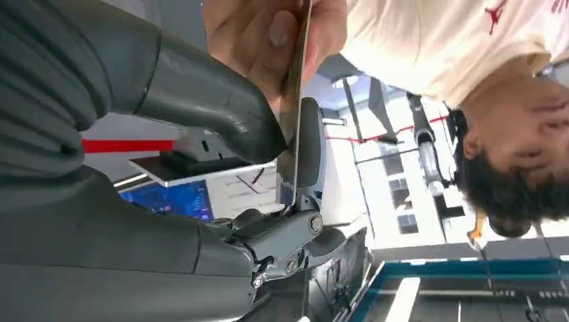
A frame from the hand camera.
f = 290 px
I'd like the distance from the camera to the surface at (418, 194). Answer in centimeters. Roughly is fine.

~544 centimeters

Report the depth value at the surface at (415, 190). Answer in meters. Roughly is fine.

~5.46 meters

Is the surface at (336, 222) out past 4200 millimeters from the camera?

yep

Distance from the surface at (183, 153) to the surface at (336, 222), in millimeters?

~4526 millimeters

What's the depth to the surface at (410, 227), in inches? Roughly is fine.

~215 inches

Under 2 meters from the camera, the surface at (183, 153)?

yep

